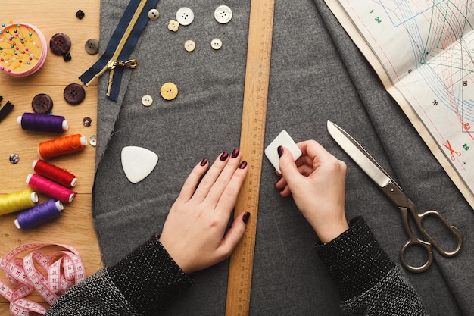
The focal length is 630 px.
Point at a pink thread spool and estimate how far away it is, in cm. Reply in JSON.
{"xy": [50, 188], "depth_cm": 86.2}
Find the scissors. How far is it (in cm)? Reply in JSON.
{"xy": [397, 201], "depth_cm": 83.2}
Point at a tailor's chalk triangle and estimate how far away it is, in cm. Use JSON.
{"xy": [138, 163], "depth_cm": 85.7}
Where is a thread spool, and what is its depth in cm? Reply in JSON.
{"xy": [42, 123], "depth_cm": 86.8}
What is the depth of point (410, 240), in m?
0.834
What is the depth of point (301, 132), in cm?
85.8
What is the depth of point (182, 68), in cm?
86.9
